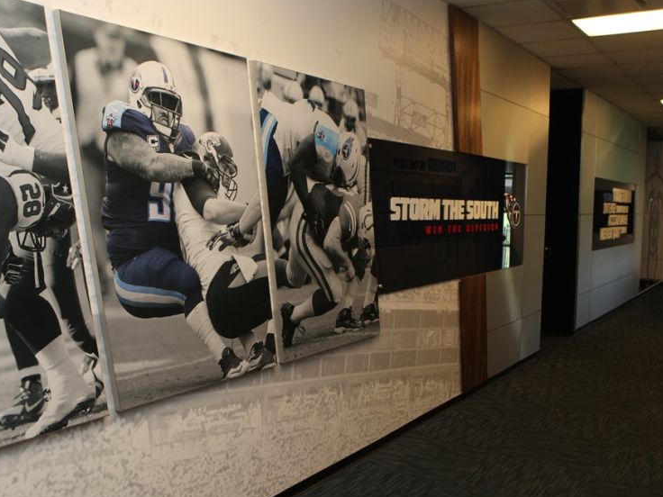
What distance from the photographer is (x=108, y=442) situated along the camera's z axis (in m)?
2.65

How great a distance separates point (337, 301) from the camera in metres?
3.88

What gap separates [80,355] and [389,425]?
2442 mm

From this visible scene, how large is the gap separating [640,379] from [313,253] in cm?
388

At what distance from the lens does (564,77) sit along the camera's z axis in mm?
7512

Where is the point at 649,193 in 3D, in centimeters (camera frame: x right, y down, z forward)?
(598, -104, 1321)

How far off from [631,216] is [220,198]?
8.85m

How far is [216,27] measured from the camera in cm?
309

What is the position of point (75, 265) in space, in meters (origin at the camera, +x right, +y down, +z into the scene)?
(-0.91, 0.06, 2.50)

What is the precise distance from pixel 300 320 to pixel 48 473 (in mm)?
1478

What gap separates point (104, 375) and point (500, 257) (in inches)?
160

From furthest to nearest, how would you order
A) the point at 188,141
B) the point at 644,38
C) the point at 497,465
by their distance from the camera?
the point at 644,38, the point at 497,465, the point at 188,141

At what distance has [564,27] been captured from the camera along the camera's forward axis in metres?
5.50

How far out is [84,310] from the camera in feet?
8.31

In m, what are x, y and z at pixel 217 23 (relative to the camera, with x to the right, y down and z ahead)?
(-0.50, -0.98, 3.09)

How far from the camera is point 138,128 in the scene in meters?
2.74

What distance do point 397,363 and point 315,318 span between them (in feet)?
3.42

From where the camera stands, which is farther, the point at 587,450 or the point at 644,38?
the point at 644,38

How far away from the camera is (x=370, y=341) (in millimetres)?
4245

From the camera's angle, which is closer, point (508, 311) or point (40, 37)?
point (40, 37)

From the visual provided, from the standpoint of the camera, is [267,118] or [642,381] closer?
[267,118]

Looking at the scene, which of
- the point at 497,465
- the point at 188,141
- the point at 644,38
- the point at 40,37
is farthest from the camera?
the point at 644,38

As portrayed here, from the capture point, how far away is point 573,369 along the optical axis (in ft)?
21.2
